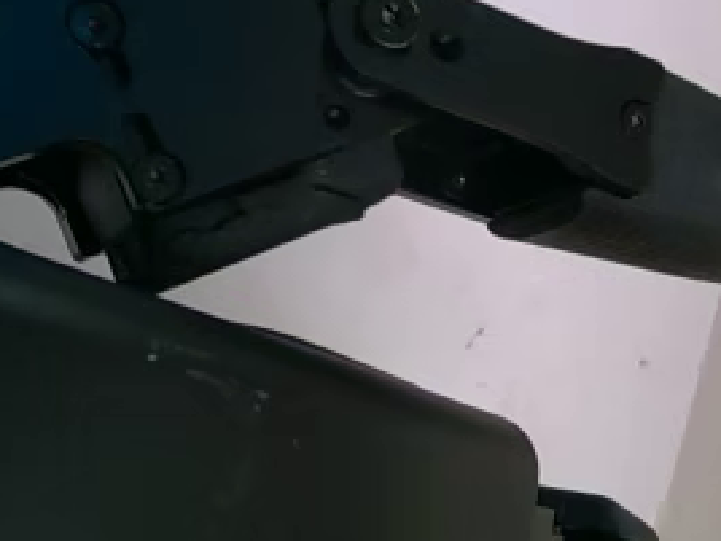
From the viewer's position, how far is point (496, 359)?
1.178 feet

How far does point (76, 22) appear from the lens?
2.96 inches

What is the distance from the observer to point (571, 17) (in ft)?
1.206

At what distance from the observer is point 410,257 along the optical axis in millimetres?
315

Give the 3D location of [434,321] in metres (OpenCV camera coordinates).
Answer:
(0.023, 0.015, 0.329)

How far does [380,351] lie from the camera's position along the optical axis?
1.017ft

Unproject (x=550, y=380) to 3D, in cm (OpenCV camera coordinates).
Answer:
(7.0, 4.0, 39.0)

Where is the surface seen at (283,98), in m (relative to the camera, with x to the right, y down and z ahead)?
(-0.006, -0.013, 0.082)

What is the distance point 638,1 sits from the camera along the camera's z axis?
402 mm

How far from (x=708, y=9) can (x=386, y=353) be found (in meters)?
0.248

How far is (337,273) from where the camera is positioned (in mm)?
291

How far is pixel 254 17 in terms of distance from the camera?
0.267 feet

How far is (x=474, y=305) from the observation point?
13.57 inches
